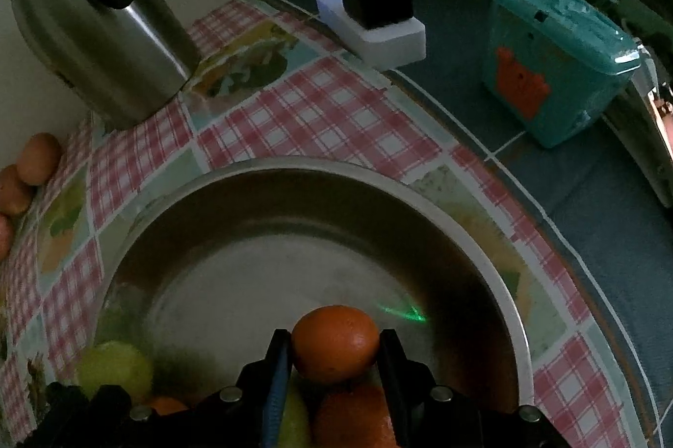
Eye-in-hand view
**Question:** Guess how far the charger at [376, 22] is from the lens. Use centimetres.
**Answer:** 15.8 cm.

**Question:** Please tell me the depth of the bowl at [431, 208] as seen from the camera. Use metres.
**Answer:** 0.116 m.

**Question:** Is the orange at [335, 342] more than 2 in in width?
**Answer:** No.

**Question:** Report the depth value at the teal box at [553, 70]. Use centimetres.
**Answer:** 9.8 cm.

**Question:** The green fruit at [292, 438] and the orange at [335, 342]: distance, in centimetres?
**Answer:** 4.4 cm.

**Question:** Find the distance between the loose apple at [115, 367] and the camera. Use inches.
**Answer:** 4.4 in.

